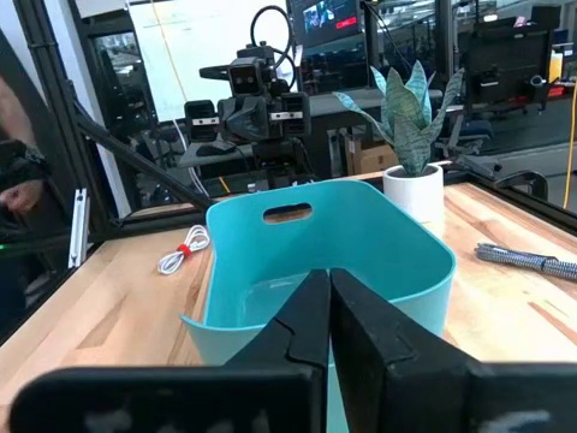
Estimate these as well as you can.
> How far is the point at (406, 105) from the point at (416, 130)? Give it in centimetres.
Roughly 4.1 cm.
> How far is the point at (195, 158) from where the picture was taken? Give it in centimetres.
Roughly 110.7 cm.
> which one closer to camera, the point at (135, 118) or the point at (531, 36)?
The point at (531, 36).
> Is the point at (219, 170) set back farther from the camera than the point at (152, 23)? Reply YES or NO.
NO.
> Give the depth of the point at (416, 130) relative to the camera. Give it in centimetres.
Roughly 56.9 cm.
